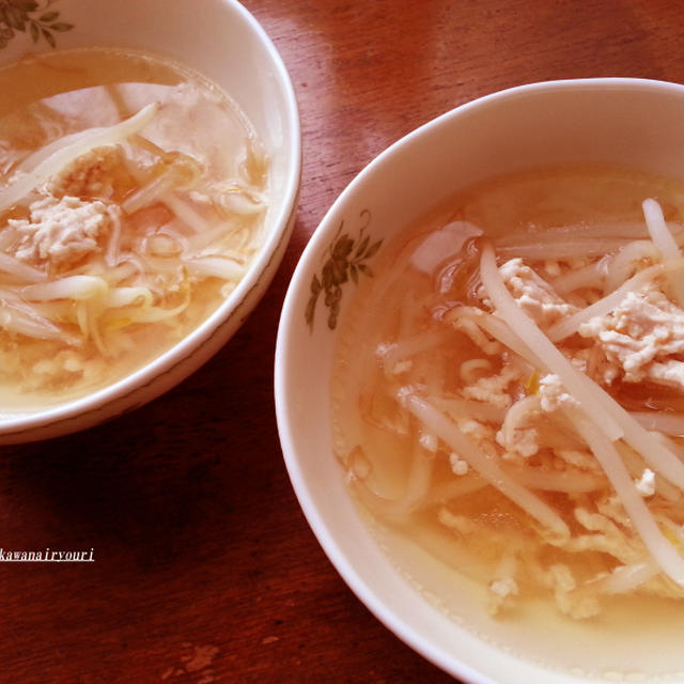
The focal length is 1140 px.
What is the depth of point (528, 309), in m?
0.30
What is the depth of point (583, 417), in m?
0.29
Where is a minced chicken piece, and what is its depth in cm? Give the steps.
Pixel: (61, 231)
Edges: (11, 250), (111, 216)
Apparent size = √((111 − 11)² + (250 − 216)²) = 106 px
Physical size ≈ 3.0 cm
Distance = focal length × physical size / apparent size = 1140 × 3.0 / 106 = 32.3 cm
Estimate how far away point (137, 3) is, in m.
0.35
